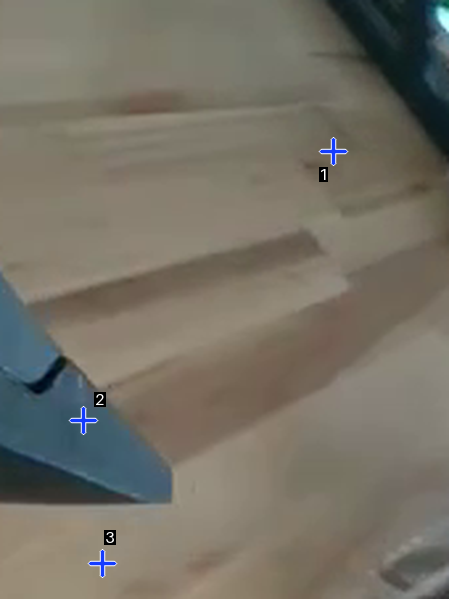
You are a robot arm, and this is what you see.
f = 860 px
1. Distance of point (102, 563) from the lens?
29.8 cm.
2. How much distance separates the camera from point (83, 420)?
7.9 cm.
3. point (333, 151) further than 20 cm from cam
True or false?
True.
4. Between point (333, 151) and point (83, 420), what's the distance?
52.5 cm.
